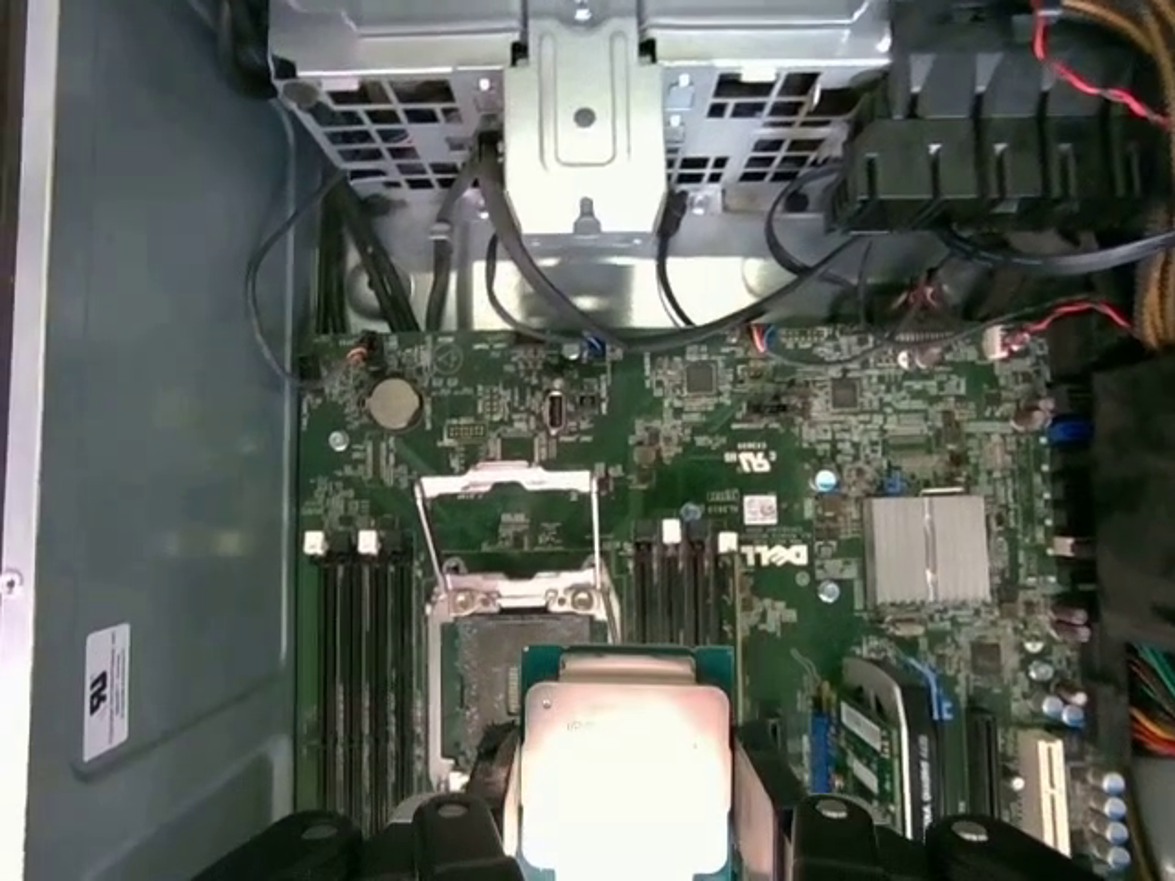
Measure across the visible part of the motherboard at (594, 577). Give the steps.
Real size ≈ 30.4 cm
Edge pixels: (298, 567), (1063, 595)
Size in pixels = √((1063 - 298)² + (595 - 567)²) = 766 px
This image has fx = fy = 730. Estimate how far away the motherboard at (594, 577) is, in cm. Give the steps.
Depth = focal length × real size / size in pixels = 730 × 30.4 / 766 = 29.0 cm
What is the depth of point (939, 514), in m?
0.28
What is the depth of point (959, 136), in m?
0.22
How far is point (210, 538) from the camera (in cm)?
22.8
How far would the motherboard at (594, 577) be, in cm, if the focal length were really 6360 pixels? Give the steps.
Depth = focal length × real size / size in pixels = 6360 × 30.4 / 766 = 252.4 cm
